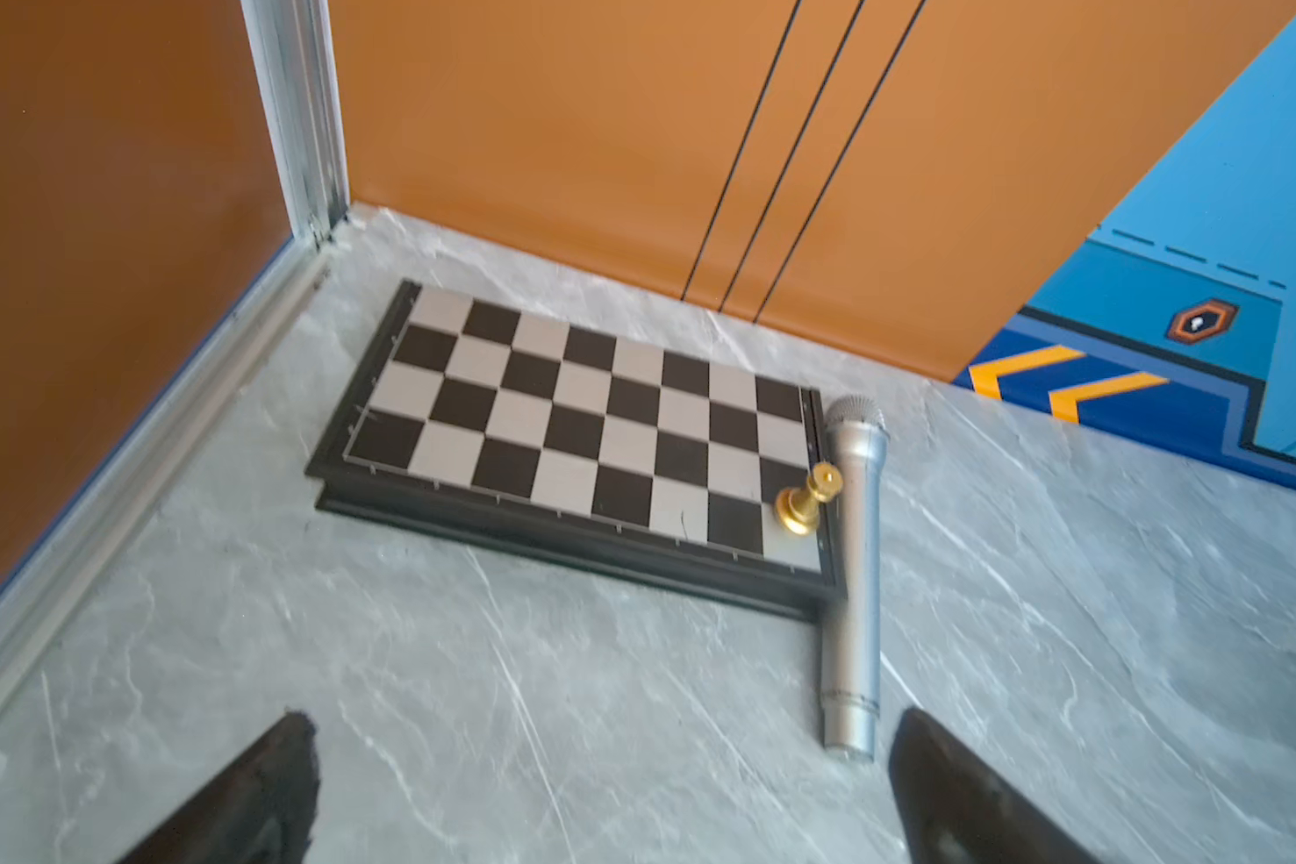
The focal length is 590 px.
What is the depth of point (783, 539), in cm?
36.1
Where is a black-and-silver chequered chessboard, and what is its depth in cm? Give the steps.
Pixel: (553, 439)
Edges: (566, 563), (617, 338)
Apparent size = √((617 - 566)² + (563 - 338)²) = 231 px
Real size ≈ 15.5 cm
Depth = focal length · real size / apparent size = 590 · 15.5 / 231 = 39.6 cm
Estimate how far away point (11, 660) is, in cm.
27.9
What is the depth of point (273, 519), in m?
0.339
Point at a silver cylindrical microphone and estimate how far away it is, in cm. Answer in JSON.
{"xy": [857, 439], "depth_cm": 41.7}
